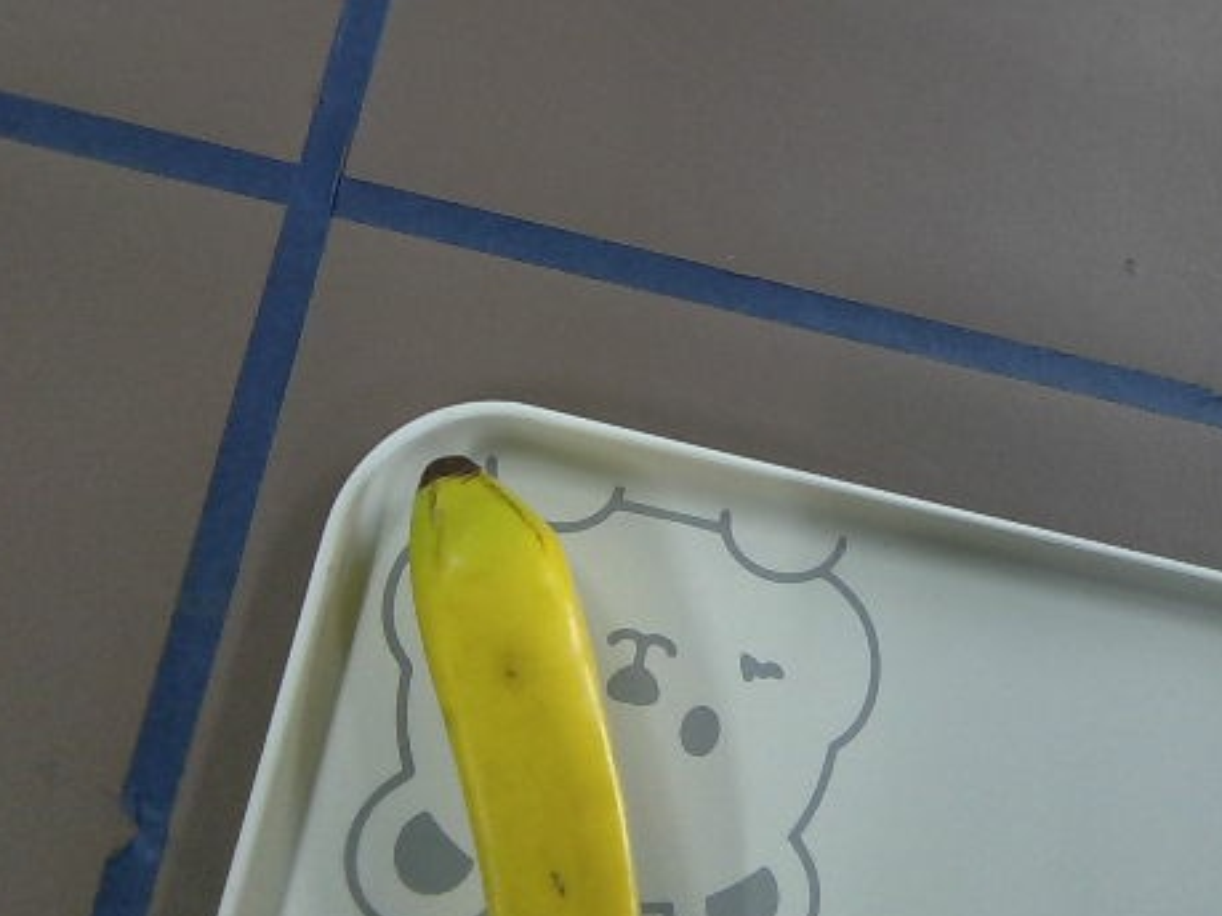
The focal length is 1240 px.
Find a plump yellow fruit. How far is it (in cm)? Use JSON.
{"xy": [501, 616], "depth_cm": 23.4}
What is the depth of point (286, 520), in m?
0.26
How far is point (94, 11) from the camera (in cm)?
27.3
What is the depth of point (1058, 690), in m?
0.30
